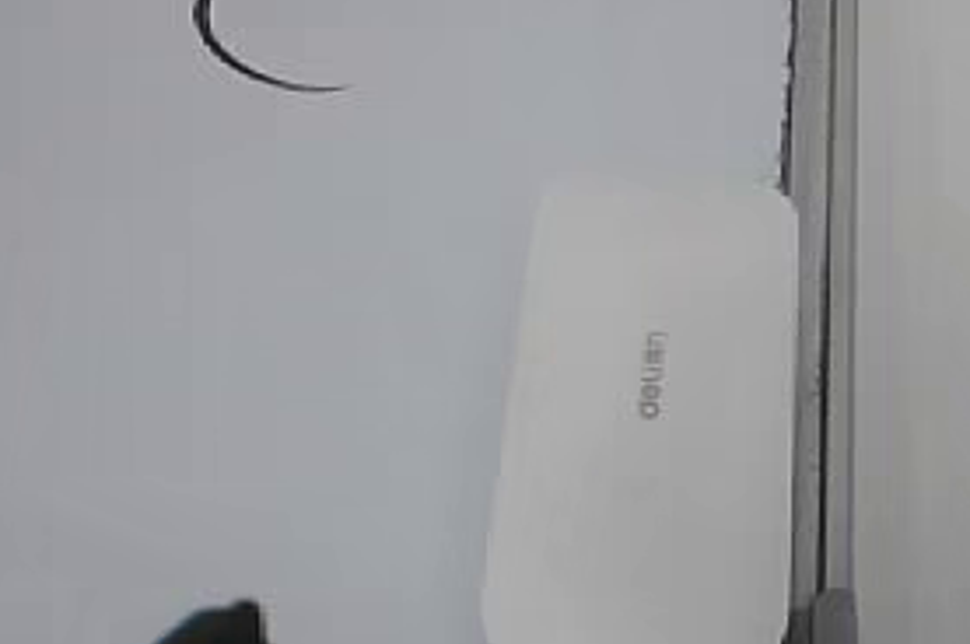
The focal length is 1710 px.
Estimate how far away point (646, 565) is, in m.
0.34
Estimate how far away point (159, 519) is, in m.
0.37
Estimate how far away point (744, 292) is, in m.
0.38
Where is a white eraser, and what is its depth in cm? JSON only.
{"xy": [642, 509], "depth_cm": 34.4}
